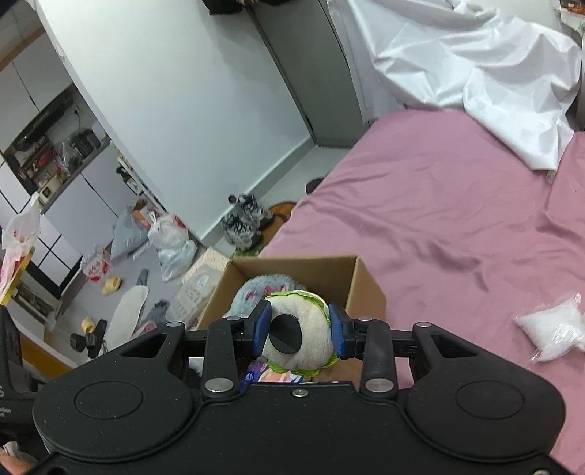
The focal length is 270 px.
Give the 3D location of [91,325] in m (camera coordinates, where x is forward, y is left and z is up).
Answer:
(1.293, 1.313, -0.535)

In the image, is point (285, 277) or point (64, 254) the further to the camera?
point (64, 254)

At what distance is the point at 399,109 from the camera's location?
0.587 m

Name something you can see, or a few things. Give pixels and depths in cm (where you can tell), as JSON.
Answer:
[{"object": "open cardboard box", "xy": [365, 281], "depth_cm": 21.2}, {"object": "green frill", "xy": [306, 372], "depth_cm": 13.0}, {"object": "small white plastic bag", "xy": [551, 329]}]

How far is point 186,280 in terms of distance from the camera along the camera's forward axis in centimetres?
118.8

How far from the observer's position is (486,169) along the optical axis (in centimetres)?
31.9

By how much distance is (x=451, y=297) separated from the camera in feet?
0.779

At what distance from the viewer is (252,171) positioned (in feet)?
4.569

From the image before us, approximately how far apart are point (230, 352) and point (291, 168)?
1527 millimetres

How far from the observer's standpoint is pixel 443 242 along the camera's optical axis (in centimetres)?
27.5

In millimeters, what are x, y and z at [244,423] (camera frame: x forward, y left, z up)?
(45, 11, -36)

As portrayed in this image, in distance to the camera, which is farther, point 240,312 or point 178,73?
point 178,73

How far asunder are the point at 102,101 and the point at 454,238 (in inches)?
49.02

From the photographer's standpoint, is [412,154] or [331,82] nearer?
[412,154]

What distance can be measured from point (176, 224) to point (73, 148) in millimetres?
1522

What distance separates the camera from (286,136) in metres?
1.470

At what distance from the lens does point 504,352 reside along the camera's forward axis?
6.84 inches

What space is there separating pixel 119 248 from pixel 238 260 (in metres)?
1.830
